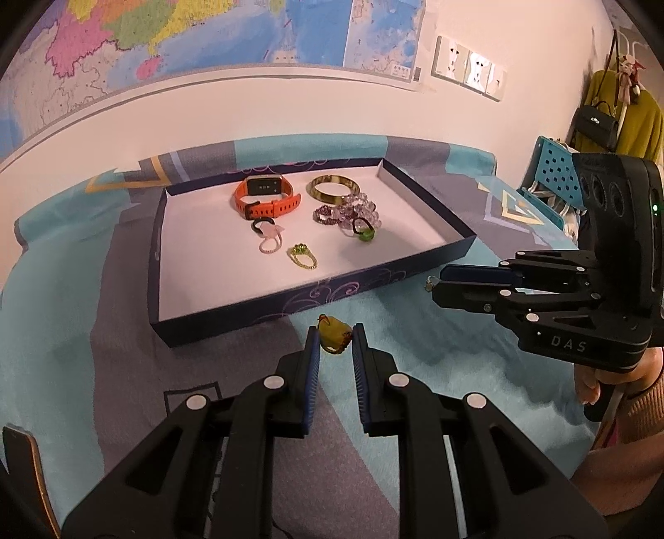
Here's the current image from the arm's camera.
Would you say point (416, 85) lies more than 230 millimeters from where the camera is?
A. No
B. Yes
B. Yes
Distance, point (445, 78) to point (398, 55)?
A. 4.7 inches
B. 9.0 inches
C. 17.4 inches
A. 4.7 inches
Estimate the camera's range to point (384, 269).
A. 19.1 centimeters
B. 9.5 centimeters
A. 19.1 centimeters
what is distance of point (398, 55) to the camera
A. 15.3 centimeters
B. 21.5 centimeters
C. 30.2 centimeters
C. 30.2 centimeters
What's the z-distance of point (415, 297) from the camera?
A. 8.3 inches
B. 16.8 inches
A. 8.3 inches
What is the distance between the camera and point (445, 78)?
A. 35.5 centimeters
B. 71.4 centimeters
A. 35.5 centimeters
